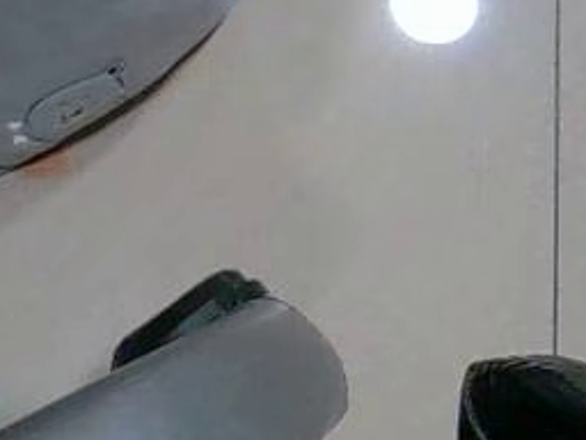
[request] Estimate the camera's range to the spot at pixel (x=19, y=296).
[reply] 25.8 in
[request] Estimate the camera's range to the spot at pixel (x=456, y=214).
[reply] 29.6 in
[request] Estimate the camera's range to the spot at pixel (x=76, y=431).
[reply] 8.5 in
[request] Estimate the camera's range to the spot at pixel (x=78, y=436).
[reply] 8.5 in
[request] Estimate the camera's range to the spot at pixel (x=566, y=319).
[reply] 29.6 in
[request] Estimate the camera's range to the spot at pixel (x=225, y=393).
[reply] 10.5 in
